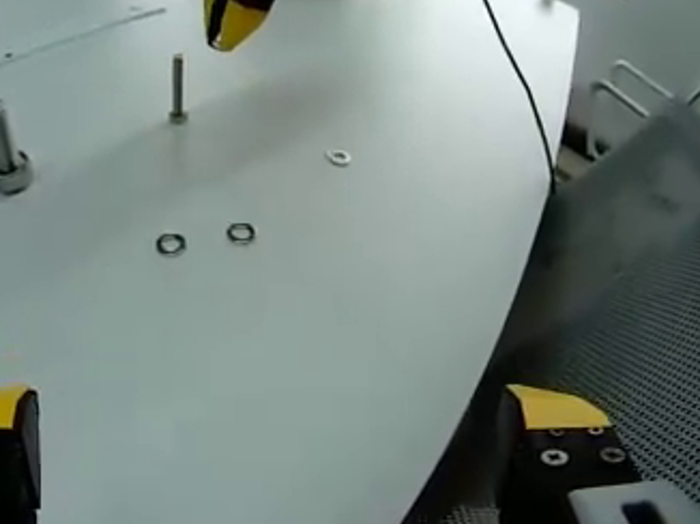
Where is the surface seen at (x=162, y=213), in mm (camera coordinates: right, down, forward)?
(-123, -30, 279)

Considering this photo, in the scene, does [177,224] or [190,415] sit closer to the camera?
[190,415]

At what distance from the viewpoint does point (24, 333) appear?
19.3cm

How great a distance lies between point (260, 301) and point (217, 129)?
182 mm

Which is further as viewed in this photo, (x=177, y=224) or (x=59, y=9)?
(x=59, y=9)

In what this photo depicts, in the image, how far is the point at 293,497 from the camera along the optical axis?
7.23 inches

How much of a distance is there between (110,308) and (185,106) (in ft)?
0.755

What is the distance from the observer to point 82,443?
16.9 centimetres

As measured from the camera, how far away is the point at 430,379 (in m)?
0.244

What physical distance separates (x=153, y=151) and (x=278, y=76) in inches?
7.59

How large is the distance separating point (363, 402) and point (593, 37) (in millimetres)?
2526

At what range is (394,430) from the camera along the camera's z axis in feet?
0.717

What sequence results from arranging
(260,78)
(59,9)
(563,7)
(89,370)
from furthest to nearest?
1. (563,7)
2. (59,9)
3. (260,78)
4. (89,370)

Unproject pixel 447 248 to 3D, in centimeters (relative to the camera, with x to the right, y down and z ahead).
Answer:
(7.0, -0.9, 32.1)

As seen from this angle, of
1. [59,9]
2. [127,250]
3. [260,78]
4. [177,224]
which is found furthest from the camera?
[59,9]

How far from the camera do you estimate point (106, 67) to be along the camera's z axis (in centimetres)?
40.0

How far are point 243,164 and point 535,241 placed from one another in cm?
25.7

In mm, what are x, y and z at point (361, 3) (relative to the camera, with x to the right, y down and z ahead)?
(41, -478, 753)

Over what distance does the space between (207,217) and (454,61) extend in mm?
496

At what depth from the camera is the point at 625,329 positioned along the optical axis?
22.8cm

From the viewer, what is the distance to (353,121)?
1.368 feet

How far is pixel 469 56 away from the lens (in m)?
0.656

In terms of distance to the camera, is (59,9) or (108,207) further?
(59,9)
